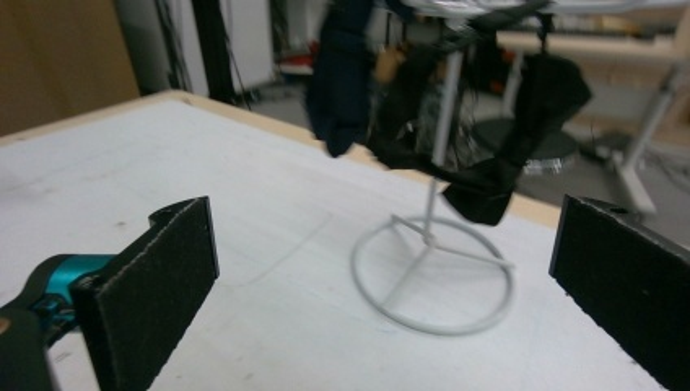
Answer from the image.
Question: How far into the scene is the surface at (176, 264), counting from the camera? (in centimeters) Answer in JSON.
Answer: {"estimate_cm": 7.3}

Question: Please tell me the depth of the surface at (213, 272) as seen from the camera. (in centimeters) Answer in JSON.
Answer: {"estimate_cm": 9.0}

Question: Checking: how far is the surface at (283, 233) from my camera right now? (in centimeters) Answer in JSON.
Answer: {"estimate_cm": 34.2}

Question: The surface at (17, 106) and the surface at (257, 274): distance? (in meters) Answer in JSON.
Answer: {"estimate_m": 1.856}

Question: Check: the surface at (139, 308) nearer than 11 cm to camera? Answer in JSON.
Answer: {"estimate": true}

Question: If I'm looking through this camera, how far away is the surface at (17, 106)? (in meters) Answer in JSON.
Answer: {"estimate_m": 1.509}

